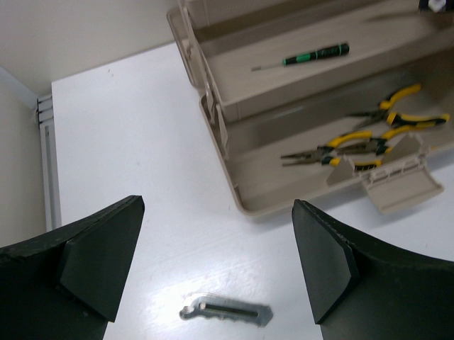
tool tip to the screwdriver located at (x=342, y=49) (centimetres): 37.0
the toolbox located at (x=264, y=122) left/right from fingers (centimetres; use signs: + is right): 7.3
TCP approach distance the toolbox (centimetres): 32.7
